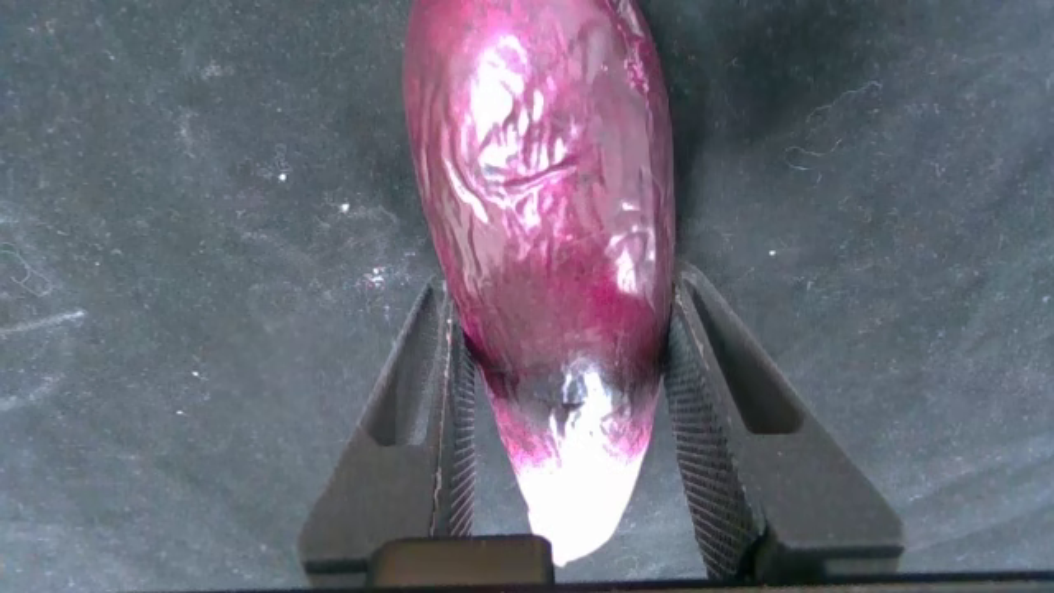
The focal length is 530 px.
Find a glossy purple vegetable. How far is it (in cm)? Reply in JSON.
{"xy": [544, 182], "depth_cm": 7.8}
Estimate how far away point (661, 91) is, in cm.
8.4
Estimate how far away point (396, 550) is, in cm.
6.5
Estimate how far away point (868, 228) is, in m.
0.127
